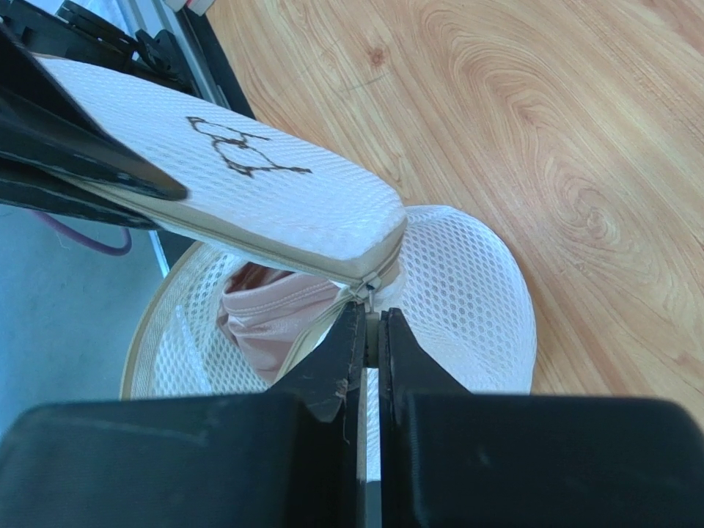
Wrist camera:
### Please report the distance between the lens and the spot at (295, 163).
16.7 centimetres

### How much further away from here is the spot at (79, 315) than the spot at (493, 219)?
22.8 centimetres

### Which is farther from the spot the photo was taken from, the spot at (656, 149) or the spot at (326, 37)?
the spot at (326, 37)

